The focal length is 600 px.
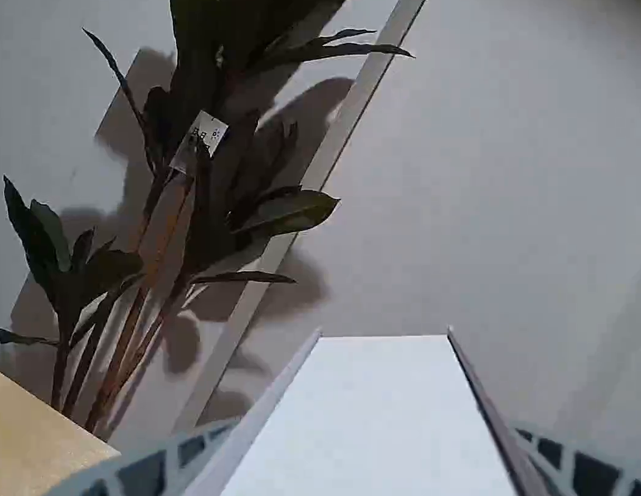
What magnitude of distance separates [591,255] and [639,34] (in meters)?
0.556

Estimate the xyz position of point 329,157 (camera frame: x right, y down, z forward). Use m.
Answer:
(0.018, -0.217, 1.417)

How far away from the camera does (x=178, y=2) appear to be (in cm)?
107.0

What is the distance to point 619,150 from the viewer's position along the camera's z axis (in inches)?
52.95

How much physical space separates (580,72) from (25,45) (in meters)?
1.506

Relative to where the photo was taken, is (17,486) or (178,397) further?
(178,397)

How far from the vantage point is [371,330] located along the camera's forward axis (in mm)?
1473

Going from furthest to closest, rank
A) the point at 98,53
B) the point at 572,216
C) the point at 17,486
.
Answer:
the point at 98,53
the point at 572,216
the point at 17,486

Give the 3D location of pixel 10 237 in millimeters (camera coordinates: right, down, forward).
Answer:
(-877, -31, 1672)

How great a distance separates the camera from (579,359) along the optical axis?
4.456 feet

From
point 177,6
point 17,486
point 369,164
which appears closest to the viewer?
point 17,486

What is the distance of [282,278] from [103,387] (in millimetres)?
471

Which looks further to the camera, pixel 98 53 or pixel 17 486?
pixel 98 53

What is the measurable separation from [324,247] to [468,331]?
0.416m

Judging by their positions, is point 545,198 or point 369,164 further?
point 369,164

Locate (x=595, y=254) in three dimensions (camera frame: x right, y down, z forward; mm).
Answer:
(654, 14, 1353)

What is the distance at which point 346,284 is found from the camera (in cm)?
148.7

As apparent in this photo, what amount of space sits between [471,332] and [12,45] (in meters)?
1.502

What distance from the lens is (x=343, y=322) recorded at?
4.884 feet

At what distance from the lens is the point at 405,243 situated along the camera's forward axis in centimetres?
145.6

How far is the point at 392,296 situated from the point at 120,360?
64.4 centimetres

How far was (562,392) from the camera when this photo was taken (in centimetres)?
136.5

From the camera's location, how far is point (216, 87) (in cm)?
117.8
